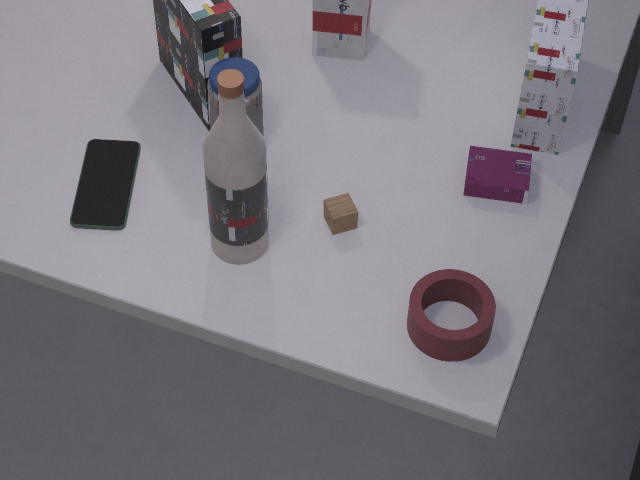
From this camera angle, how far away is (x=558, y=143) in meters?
1.787

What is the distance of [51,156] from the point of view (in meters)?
1.793

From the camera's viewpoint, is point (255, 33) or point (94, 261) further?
point (255, 33)

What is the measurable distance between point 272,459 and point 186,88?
0.726 m

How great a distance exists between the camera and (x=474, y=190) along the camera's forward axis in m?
1.747

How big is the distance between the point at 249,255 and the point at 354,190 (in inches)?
7.30

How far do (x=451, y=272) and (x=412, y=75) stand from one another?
15.50 inches

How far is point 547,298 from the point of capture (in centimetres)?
246.2

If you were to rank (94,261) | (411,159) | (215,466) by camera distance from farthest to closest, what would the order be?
1. (215,466)
2. (411,159)
3. (94,261)

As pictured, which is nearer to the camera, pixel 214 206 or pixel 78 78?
pixel 214 206

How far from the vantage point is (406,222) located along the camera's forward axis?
5.676 feet

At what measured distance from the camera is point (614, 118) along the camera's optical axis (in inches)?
105.86

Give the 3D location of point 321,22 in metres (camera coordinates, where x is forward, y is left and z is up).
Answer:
(1.865, -0.002, 0.311)

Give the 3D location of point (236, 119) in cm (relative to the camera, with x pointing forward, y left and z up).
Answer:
(150.1, 9.6, 13.9)

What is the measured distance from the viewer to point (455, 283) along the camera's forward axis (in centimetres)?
162.2

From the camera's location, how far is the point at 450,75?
189.8 centimetres

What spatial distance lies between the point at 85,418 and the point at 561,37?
1095mm
